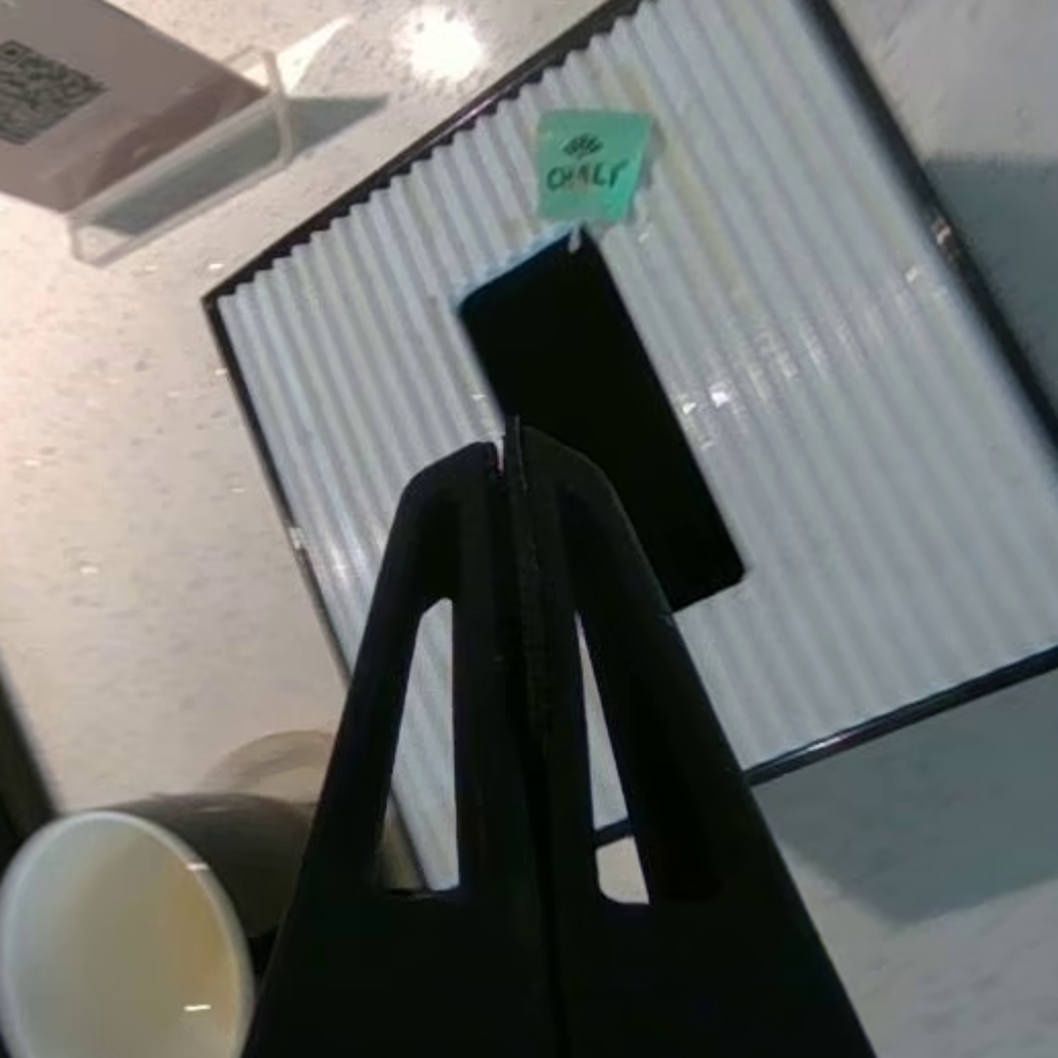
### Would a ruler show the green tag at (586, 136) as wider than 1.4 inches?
No.

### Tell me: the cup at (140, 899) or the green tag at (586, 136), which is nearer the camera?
The green tag.

